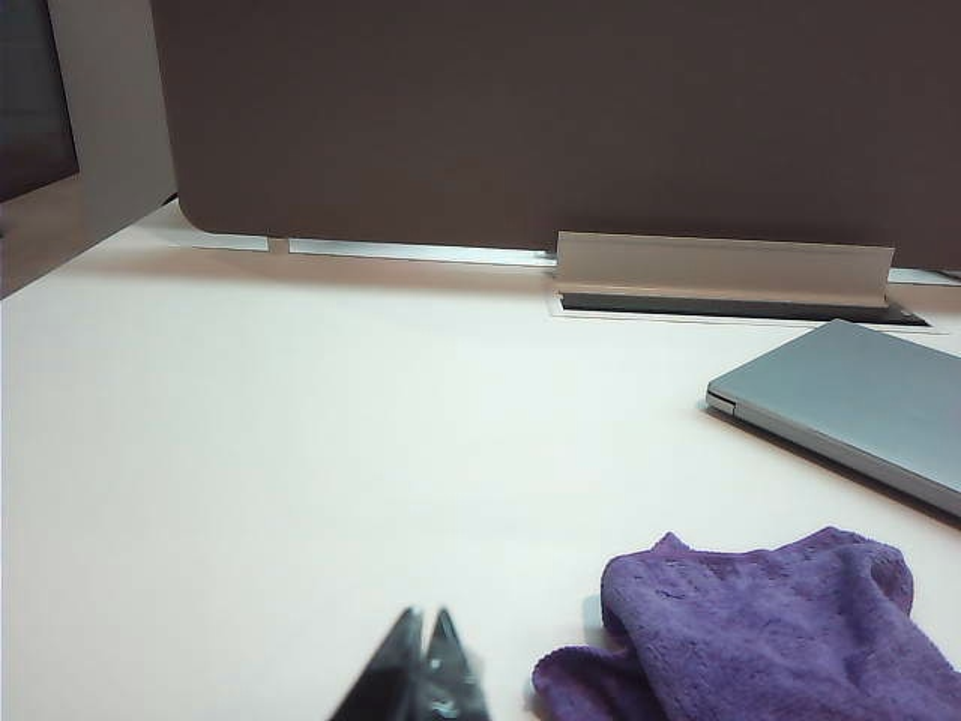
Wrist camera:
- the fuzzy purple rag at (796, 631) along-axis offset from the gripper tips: 0.132 m.
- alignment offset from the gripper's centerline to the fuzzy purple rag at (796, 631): Right: 0.134 m, then down: 0.157 m.
